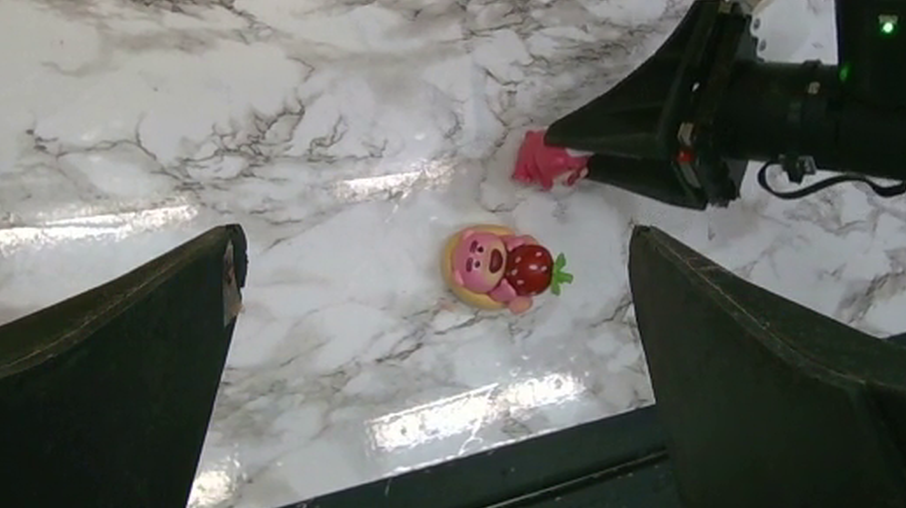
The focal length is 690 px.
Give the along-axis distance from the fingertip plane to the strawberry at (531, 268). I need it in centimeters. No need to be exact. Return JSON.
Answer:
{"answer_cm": 13}
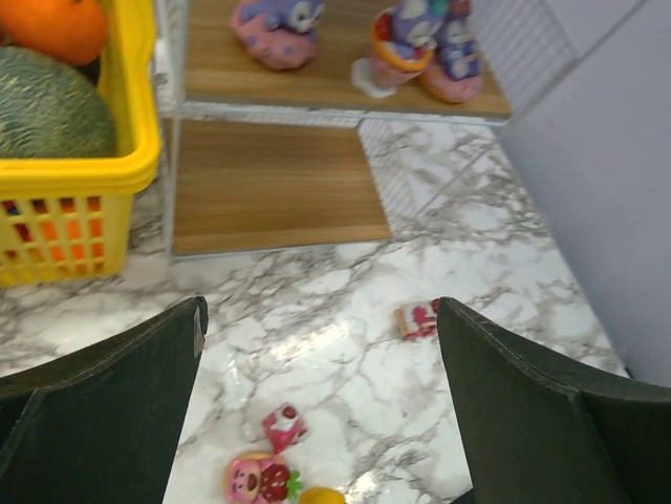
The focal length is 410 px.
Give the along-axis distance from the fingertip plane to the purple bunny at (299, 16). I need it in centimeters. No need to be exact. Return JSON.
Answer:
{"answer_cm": 21}
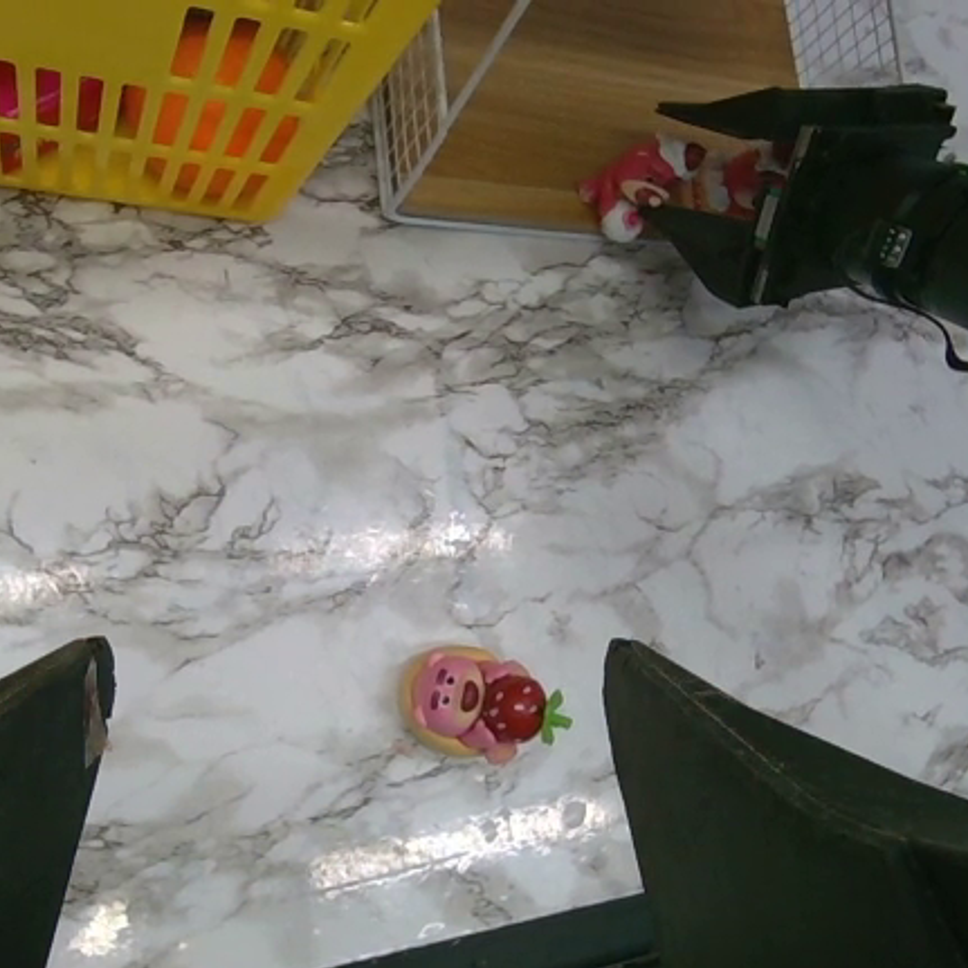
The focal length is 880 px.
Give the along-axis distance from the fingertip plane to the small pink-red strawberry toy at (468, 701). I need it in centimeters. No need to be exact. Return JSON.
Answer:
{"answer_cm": 12}
